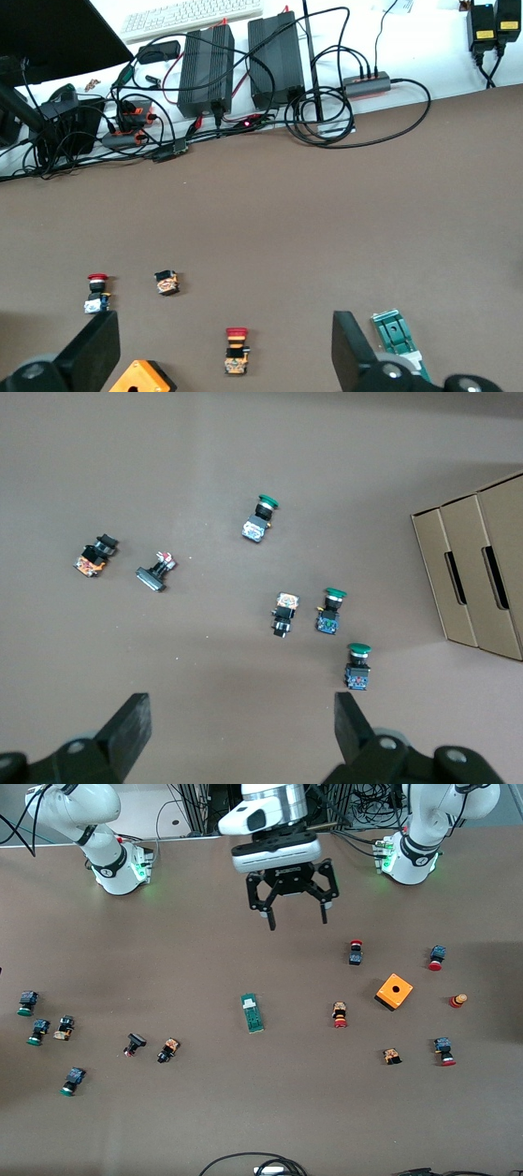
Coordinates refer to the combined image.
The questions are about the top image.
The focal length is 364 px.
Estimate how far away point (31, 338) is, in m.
0.754
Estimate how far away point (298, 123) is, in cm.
80.6
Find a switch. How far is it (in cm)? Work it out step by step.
Position in the image: (399, 334)
Edges: (389, 351), (413, 341)
Size in pixels = sqrt((413 - 389)^2 + (351 - 341)^2) = 26 px
Real size ≈ 4.1 cm
Depth = focal length * real size / size in pixels = 364 * 4.1 / 26 = 57.4 cm
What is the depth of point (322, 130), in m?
0.786
